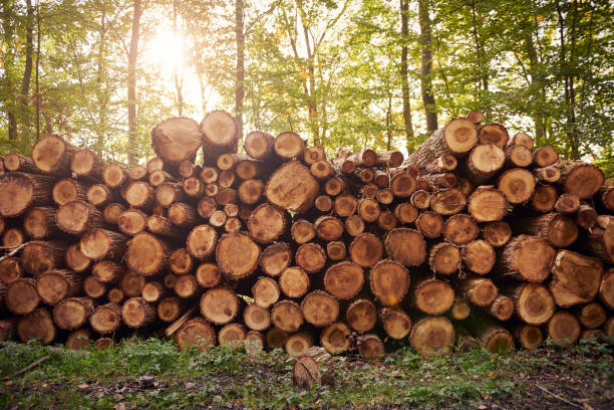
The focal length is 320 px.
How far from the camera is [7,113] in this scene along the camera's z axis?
765 centimetres

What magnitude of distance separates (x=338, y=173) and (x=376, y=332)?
7.00 feet

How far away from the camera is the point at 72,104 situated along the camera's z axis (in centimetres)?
876

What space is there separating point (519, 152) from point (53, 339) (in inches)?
243

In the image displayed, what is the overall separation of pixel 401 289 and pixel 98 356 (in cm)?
327

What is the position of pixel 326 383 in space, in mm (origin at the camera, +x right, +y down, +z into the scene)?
(169, 1542, 2783)

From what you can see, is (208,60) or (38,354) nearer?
(38,354)

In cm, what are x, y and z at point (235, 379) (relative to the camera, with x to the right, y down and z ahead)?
(-64, 156, 288)

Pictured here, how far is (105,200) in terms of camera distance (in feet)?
13.8

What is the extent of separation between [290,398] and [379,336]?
1821mm

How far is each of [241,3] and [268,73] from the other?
2.69 metres

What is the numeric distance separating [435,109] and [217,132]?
224 inches

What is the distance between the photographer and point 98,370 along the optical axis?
2896 millimetres

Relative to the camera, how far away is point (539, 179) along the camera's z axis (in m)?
3.85

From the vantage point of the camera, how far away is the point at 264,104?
11.1 m

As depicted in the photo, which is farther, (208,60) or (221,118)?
(208,60)

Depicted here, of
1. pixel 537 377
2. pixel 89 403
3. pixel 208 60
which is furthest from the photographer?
pixel 208 60

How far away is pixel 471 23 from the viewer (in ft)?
24.6

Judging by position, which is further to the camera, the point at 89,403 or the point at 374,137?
the point at 374,137

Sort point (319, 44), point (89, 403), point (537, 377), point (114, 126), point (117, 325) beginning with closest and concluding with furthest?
point (89, 403) → point (537, 377) → point (117, 325) → point (114, 126) → point (319, 44)

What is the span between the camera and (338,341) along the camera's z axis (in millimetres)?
3740

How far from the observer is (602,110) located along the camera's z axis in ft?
18.3

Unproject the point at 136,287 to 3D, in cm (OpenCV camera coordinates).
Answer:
(-219, 107, 414)
